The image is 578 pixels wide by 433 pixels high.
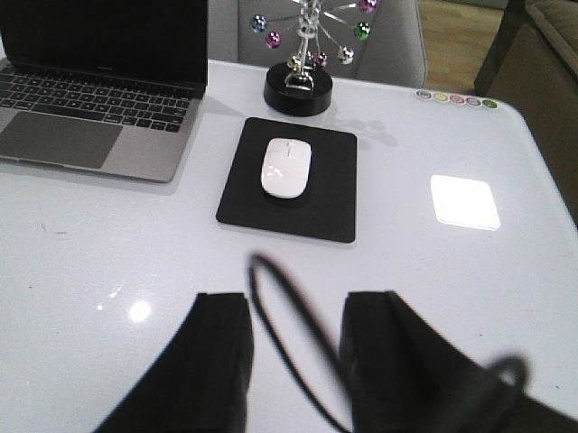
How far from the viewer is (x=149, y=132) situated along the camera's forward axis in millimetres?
587

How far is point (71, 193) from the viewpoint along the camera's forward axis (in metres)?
0.513

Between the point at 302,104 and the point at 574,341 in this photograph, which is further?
the point at 302,104

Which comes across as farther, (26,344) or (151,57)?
(151,57)

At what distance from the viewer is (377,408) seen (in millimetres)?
75

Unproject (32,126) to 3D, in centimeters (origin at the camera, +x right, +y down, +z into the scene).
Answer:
(-32.0, -10.1, 56.8)

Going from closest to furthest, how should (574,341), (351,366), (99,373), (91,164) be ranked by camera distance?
1. (351,366)
2. (99,373)
3. (574,341)
4. (91,164)

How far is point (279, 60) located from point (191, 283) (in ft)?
1.914

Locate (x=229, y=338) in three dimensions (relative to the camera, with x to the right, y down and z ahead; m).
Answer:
(-0.011, 0.027, 0.090)

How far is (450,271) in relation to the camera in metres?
0.499

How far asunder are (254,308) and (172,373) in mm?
365

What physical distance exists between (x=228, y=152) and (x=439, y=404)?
1.782ft

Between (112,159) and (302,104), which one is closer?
(112,159)

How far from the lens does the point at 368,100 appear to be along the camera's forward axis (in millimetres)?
715

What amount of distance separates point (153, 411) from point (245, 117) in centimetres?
60.2

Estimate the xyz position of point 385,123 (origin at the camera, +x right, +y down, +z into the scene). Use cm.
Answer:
(15.1, -12.7, 67.9)

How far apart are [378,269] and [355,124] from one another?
26.1cm

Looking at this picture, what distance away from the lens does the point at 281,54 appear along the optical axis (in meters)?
0.887

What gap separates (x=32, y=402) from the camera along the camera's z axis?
1.177 ft

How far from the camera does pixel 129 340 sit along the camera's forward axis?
1.321ft

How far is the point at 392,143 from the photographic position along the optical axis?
0.646 m

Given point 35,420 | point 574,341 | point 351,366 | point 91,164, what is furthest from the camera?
point 91,164

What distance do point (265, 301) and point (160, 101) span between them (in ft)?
1.142
